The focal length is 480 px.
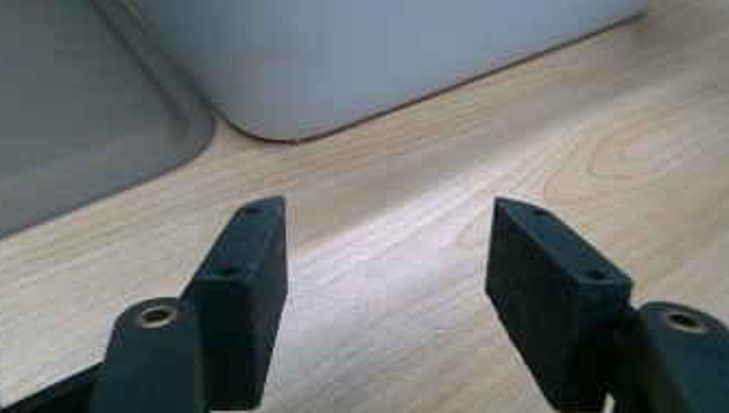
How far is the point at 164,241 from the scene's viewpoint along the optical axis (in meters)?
0.148

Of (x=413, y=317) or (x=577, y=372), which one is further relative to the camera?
(x=413, y=317)

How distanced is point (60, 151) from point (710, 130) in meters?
0.285

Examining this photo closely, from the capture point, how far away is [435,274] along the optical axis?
15.6 centimetres

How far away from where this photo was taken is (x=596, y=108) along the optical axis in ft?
0.766

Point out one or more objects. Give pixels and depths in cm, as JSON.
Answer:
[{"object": "box wall", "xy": [372, 33], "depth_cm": 16.4}]

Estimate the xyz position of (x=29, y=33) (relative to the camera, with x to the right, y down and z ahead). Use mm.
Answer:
(-149, -77, 203)

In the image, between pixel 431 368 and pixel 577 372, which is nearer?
pixel 577 372

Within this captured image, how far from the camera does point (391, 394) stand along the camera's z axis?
0.128 m

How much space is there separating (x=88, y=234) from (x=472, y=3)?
0.162 metres

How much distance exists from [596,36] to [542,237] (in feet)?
0.820

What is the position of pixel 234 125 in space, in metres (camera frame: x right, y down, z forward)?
(-0.052, -0.032, 0.187)

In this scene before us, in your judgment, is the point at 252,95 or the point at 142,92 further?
the point at 142,92

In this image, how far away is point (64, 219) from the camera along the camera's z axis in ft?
0.482

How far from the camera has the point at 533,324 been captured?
0.276 ft

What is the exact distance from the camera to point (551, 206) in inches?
7.26

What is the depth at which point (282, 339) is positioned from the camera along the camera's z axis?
0.436 ft
